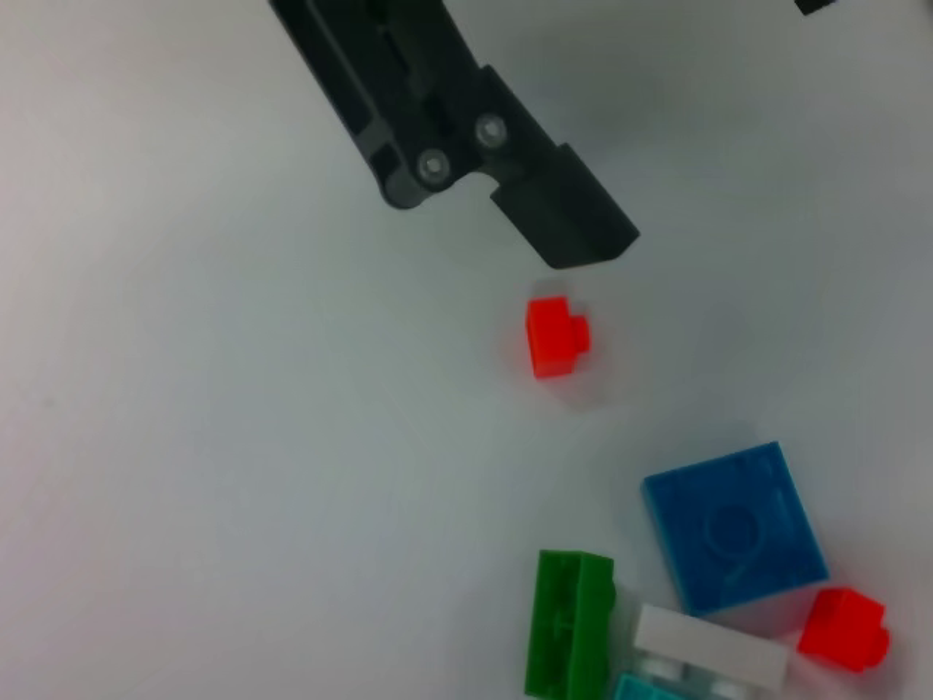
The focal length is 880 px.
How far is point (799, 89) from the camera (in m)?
0.236
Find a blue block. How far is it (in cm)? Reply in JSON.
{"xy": [732, 527], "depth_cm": 19.8}
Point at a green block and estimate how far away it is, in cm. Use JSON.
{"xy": [569, 642], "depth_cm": 19.4}
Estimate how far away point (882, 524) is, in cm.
20.6
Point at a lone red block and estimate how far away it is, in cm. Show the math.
Location: (554, 336)
Edge pixels: (554, 297), (564, 375)
Size in pixels = √((564 − 554)² + (375 − 297)²) = 79 px
True size ≈ 1.9 cm
Depth = focal length × true size ÷ size in pixels = 880 × 1.9 ÷ 79 = 21.2 cm
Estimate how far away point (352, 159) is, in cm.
23.5
